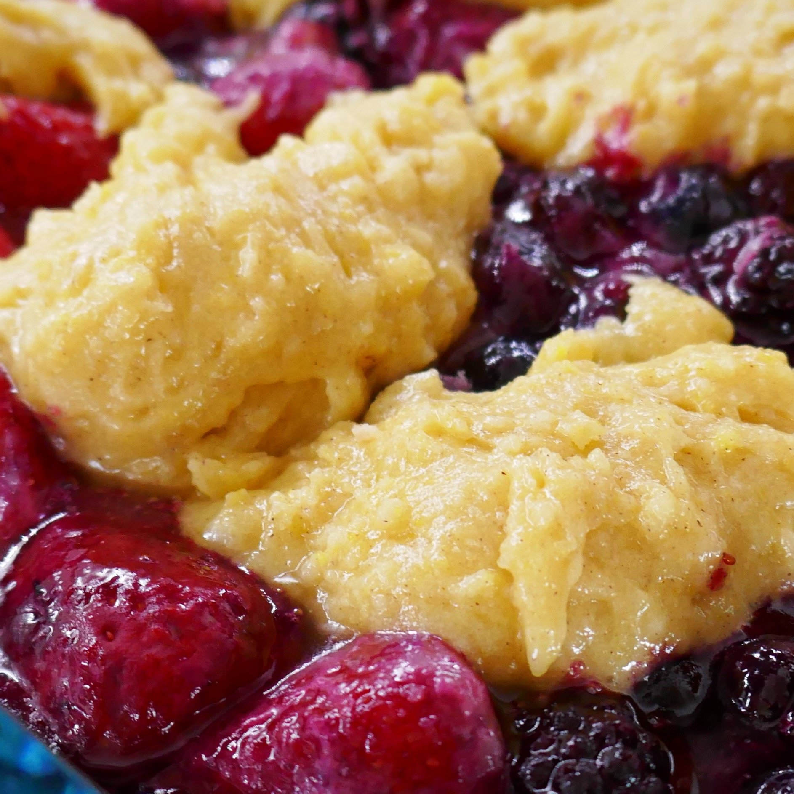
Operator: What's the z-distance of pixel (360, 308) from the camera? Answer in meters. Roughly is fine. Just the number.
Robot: 0.25
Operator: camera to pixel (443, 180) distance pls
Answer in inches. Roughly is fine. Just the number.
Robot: 11
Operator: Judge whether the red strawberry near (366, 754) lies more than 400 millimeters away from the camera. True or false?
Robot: false
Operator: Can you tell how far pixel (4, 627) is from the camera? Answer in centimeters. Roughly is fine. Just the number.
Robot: 22
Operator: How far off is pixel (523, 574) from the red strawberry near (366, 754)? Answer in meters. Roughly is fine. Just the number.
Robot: 0.03
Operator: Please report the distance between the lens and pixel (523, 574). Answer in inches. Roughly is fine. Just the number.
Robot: 8
